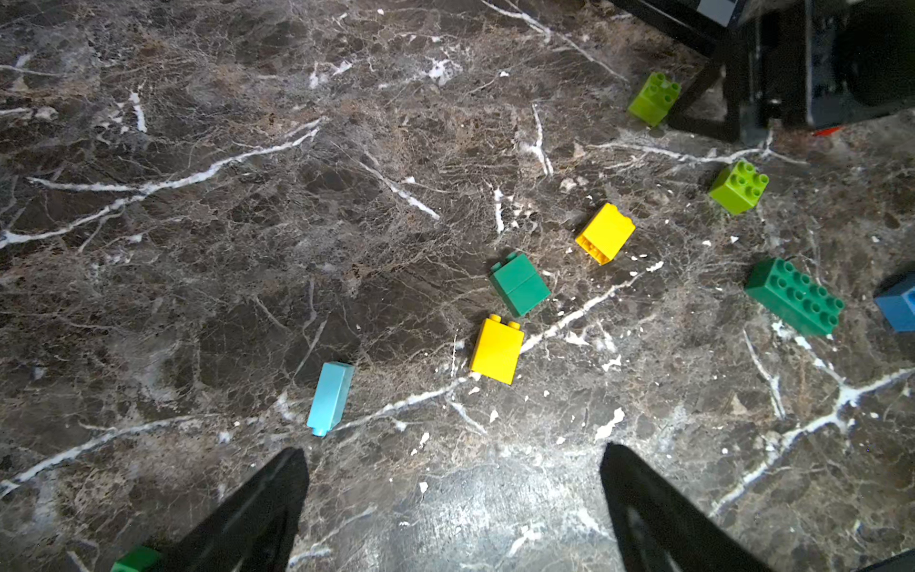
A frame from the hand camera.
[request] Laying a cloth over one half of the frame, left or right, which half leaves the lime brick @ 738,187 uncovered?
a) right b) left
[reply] b
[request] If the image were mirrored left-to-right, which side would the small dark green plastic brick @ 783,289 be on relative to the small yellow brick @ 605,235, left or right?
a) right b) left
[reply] b
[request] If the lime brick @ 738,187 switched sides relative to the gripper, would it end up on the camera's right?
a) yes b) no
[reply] b
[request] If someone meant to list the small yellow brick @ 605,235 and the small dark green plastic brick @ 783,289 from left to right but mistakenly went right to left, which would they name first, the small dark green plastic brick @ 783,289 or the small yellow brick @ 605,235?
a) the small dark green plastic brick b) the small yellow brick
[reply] a
